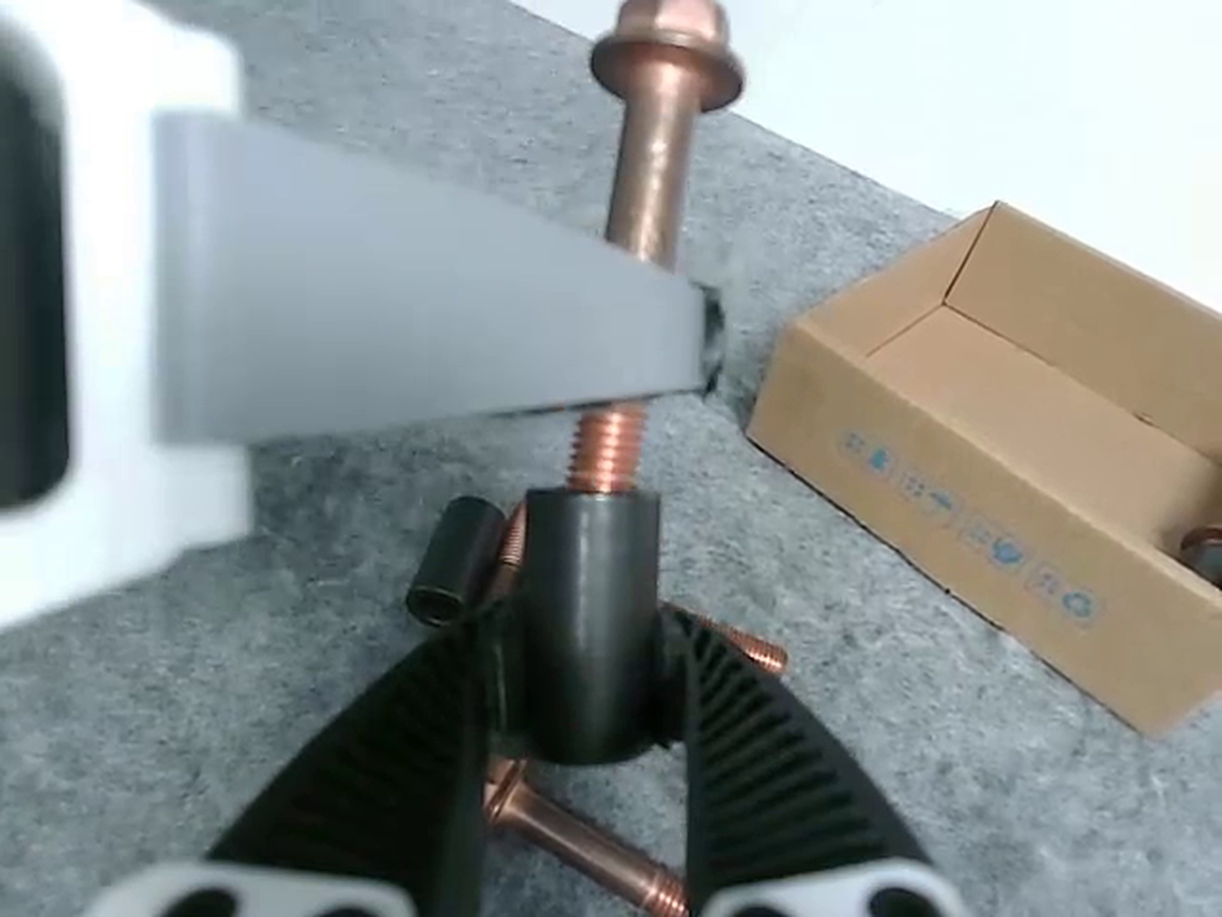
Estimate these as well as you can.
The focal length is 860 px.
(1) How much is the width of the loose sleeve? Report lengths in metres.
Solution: 0.019 metres
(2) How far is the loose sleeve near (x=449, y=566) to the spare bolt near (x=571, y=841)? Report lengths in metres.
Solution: 0.076 metres
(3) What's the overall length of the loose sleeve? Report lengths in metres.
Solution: 0.038 metres
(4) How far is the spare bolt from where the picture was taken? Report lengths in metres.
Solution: 0.188 metres
